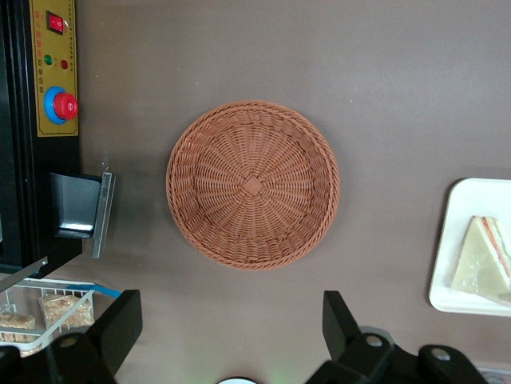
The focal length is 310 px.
Q: Determine the left-right offset of the empty basket located at column 251, row 183 from the fingertips. Tell me briefly.
A: Should be 0.4 centimetres right.
Q: Could you estimate how far the empty basket located at column 251, row 183 is from the camera? Tell me briefly.
A: Depth: 56.1 centimetres.
